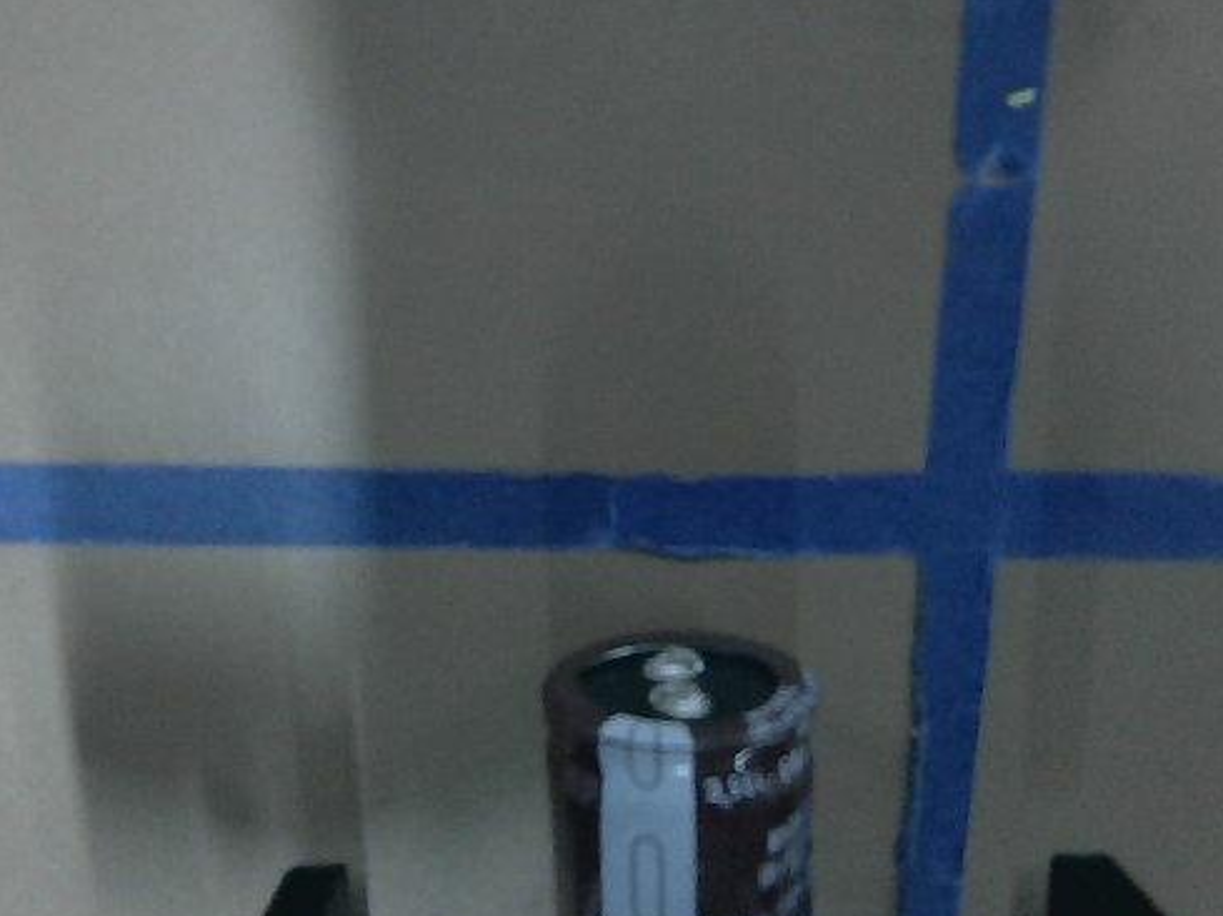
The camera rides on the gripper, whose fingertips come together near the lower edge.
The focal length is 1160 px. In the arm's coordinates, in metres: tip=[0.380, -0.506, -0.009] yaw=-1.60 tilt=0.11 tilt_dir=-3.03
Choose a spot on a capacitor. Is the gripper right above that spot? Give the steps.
Capacitor: pixel (679, 732)
Going straight down, the gripper lands at: (689, 887)
Error right in the image ≈ -0.003 m
Error up in the image ≈ 0.034 m
Image right, in the arm's axes = (cos(yaw), sin(yaw)) = (cos(-1.60), sin(-1.60)) = (-0.029, -1.000)
Image up, in the arm's axes = (-sin(yaw), cos(yaw)) = (1.000, -0.029)
Move = error right × image right + error up × image up = -0.003 × (-0.029, -1.000) + 0.034 × (1.000, -0.029) = (0.034, 0.002) m
Goal = tip + move = (0.380, -0.506) + (0.034, 0.002) = (0.414, -0.504) m
Length of the move = √(0.034² + 0.002²) = 0.034 m
Lined up (within 0.02 m)? 0.034 ≥ 0.02, so no
